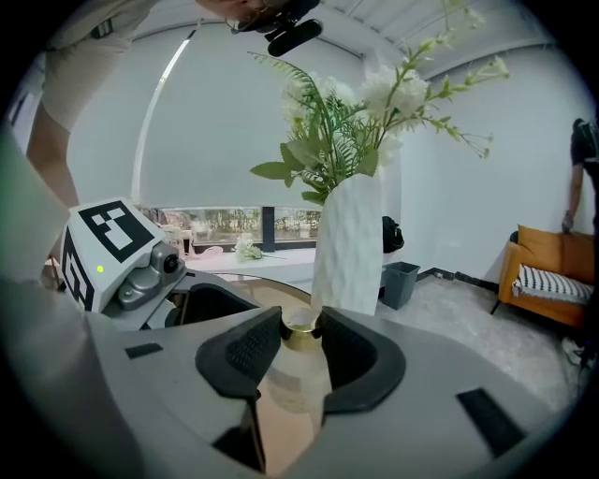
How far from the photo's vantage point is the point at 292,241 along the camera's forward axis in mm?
987

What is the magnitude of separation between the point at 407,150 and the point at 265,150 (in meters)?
1.161

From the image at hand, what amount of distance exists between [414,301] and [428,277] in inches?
29.35

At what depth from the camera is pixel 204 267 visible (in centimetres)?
56.0

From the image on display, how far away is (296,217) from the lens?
101.2cm

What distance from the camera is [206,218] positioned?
0.795 meters

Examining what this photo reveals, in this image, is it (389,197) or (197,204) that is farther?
(389,197)

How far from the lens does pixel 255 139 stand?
731mm

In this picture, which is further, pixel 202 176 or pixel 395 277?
pixel 395 277

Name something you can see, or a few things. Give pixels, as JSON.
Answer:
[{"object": "window", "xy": [221, 224]}]

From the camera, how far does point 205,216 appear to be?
78.9 cm

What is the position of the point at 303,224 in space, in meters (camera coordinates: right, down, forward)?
(0.009, -0.111, 1.043)

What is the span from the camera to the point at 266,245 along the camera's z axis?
34.00 inches

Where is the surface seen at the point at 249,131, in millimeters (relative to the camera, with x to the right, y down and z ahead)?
(-323, -655, 709)

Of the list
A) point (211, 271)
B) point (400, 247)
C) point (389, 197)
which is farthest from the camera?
point (389, 197)

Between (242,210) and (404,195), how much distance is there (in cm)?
121.3

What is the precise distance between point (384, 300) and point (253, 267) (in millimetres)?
968

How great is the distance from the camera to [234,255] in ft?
2.458
